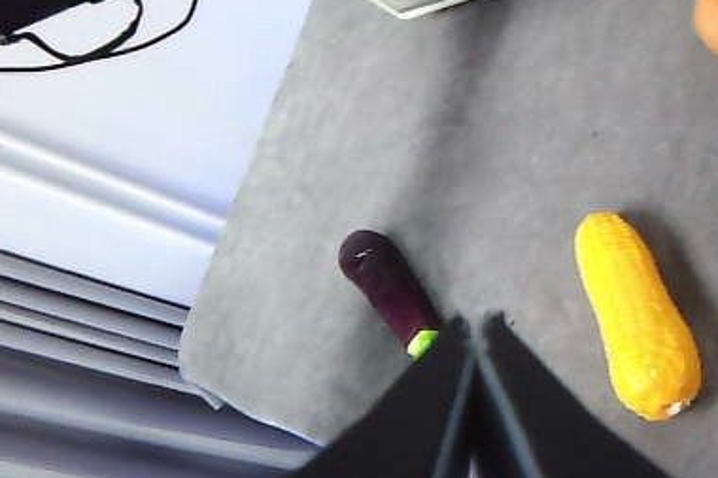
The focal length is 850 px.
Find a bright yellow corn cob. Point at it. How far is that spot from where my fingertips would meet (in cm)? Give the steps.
Where the fingertips would meet: at (483, 333), depth ≈ 13.4 cm
Bright yellow corn cob: at (654, 369), depth ≈ 42.5 cm
Forward = object depth − fingertip depth = 42.5 − 13.4 = 29.1 cm
Right of the fingertips ≈ 8.5 cm
Down from the fingertips ≈ 7.4 cm
Distance = √(forward² + right² + down²) = √(29.1² + 8.5² + 7.4²) = 31.2 cm
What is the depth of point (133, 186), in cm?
152.7
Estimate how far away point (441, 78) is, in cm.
75.9
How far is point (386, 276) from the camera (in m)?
0.643
